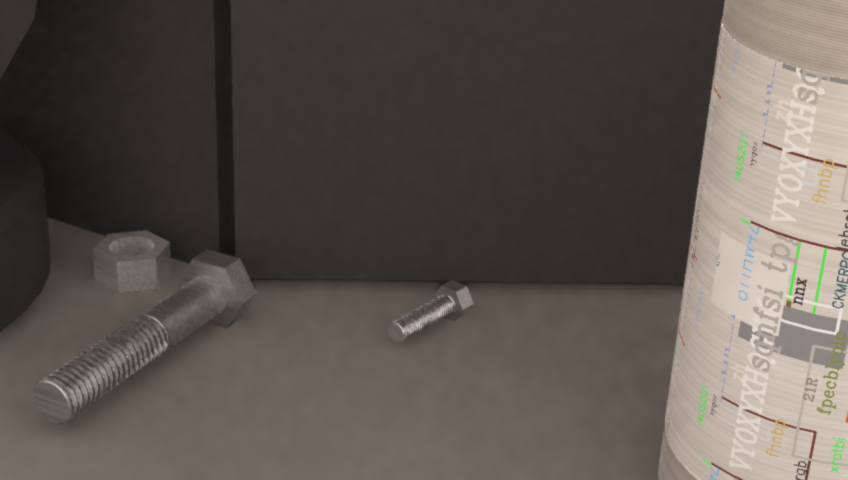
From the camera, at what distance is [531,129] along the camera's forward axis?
37.9cm

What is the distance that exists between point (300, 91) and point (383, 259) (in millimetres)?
57

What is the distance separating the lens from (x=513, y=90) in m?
0.374

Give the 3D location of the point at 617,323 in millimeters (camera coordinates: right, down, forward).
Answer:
(55, 24, 386)

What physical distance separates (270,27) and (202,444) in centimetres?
11.3

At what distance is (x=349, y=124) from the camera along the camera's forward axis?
0.375 meters

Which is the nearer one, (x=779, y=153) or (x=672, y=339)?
(x=779, y=153)

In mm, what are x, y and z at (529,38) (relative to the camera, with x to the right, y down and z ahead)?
(29, -55, 367)

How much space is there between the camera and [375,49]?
0.366 m

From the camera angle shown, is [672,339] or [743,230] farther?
[672,339]

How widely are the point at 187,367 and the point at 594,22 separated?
143 mm

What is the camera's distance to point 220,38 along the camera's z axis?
0.373 meters

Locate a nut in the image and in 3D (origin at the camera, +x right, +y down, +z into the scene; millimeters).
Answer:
(132,261), at (-83, 6, 386)

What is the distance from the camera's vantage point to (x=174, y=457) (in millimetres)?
317

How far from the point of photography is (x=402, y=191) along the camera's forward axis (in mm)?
385

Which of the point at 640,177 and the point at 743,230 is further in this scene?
the point at 640,177

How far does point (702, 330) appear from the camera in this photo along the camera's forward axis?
0.283 metres
